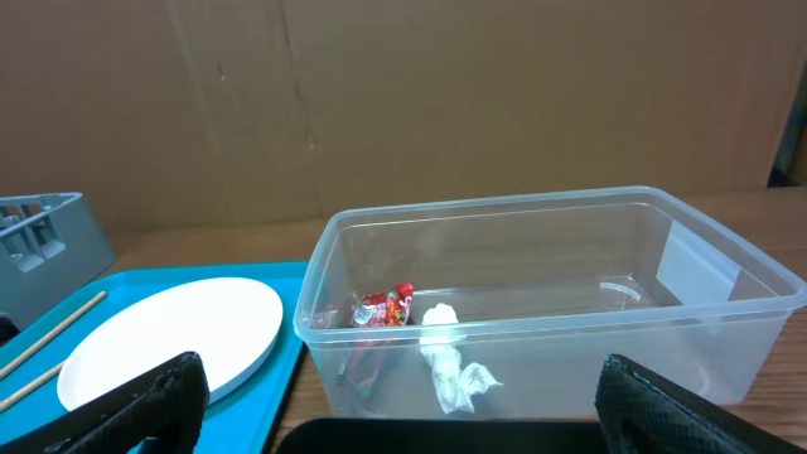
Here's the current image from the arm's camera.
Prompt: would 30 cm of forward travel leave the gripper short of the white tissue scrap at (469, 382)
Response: no

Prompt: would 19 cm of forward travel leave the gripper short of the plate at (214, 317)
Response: yes

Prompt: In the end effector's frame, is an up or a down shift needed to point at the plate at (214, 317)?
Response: down

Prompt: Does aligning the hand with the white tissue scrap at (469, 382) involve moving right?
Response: yes

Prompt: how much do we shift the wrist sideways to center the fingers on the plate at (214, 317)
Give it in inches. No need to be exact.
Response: left by 8 in

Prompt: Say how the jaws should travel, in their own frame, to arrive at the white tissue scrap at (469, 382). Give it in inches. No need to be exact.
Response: right by 2 in / down by 6 in / forward by 5 in

